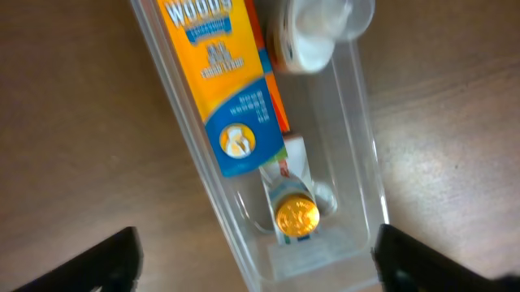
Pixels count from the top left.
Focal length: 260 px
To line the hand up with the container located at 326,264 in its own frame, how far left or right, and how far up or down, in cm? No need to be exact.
Right 7 cm; down 16 cm.
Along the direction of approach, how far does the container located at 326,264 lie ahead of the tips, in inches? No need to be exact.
5 in.
